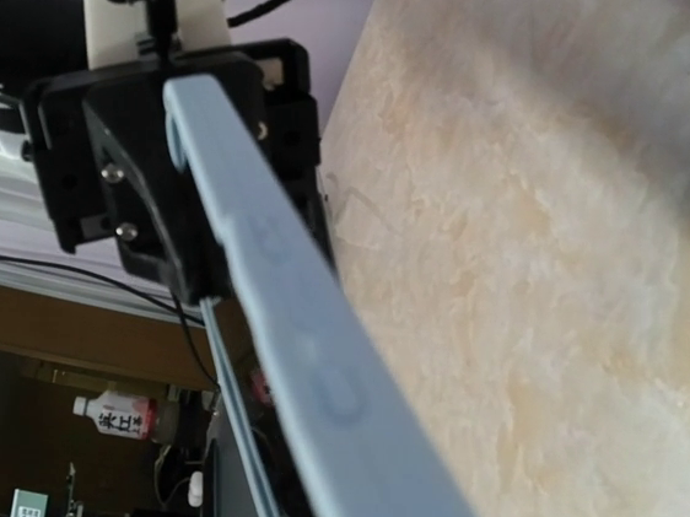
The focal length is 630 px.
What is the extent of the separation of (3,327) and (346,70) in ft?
4.39

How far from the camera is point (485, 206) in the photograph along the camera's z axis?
31.7 centimetres

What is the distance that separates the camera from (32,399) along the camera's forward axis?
5.75 meters

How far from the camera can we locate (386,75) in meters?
0.54

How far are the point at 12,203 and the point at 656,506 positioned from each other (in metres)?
0.49

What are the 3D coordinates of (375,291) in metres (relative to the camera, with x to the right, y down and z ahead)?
(0.021, 0.023, 0.443)

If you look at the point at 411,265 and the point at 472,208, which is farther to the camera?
the point at 411,265

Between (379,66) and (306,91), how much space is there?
0.36 metres

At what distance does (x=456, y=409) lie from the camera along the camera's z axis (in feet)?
0.98

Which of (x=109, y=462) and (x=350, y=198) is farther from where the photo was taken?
(x=109, y=462)

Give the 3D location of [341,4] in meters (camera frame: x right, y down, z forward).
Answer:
(-0.003, -0.281, 0.664)

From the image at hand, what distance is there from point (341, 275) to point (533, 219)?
270 millimetres

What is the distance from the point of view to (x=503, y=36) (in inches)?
13.23

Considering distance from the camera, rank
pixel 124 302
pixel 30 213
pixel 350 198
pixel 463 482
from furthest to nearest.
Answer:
pixel 124 302
pixel 350 198
pixel 30 213
pixel 463 482

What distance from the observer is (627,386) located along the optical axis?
195 mm

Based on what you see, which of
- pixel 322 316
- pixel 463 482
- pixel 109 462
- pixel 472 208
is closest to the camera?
pixel 322 316

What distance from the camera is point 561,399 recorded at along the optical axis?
226mm

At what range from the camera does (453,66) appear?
1.296 feet

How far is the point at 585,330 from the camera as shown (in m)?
0.22

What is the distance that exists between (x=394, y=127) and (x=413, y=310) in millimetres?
173

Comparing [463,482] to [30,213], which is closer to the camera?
[463,482]

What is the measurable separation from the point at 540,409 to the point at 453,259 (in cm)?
11.8

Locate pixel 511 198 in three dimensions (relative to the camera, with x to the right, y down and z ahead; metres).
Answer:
(0.080, -0.029, 0.295)
